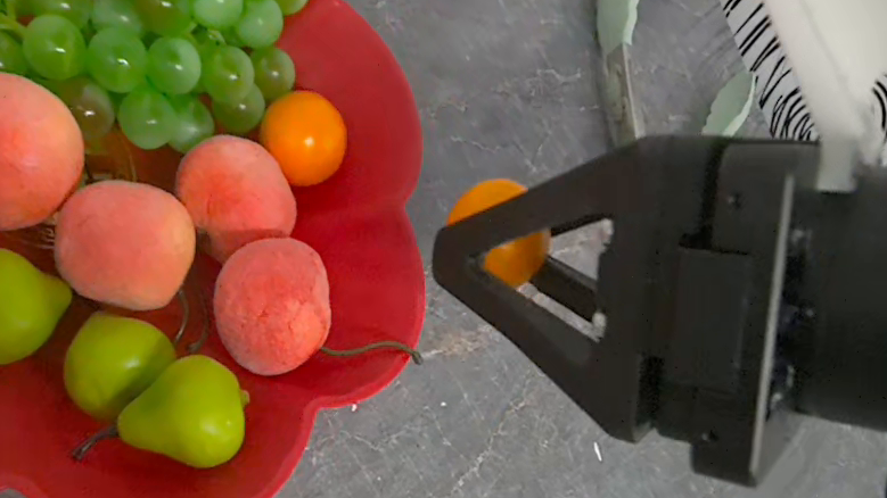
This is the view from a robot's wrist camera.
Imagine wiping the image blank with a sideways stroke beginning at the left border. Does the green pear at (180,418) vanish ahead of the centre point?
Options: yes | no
yes
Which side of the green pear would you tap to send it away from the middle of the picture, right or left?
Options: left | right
right
